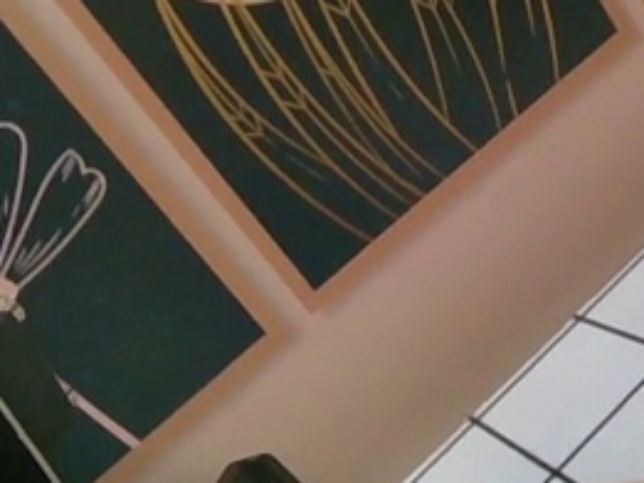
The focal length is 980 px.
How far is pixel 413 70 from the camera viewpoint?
26.84 inches

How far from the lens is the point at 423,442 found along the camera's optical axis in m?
0.667

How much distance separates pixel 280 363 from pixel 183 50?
0.216m

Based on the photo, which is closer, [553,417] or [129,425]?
[553,417]

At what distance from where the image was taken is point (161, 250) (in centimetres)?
64.5

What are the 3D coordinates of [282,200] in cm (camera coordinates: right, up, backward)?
(-2.5, 2.7, -66.5)

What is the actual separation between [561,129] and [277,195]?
223mm

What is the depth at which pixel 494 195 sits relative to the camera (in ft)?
2.332

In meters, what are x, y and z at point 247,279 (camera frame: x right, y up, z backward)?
(-0.047, -0.025, -0.664)

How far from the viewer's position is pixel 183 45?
633 mm

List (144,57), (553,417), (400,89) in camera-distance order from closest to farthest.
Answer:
(553,417), (144,57), (400,89)

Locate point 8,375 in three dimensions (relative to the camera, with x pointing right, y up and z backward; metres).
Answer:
(-0.044, -0.019, -0.148)

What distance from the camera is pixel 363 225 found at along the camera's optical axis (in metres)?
0.684

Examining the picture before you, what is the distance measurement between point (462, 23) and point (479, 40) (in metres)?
0.018

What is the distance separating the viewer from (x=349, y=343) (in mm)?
689

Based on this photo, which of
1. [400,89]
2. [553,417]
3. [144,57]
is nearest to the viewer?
[553,417]

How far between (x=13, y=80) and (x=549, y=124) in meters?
0.367

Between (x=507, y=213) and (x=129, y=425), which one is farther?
(x=507, y=213)

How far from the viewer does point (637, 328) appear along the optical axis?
59.4 cm

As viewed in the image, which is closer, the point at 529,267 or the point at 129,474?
the point at 129,474

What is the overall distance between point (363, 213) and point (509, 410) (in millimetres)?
170

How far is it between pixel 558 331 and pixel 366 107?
0.667 feet

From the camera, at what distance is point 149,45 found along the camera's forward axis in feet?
2.057
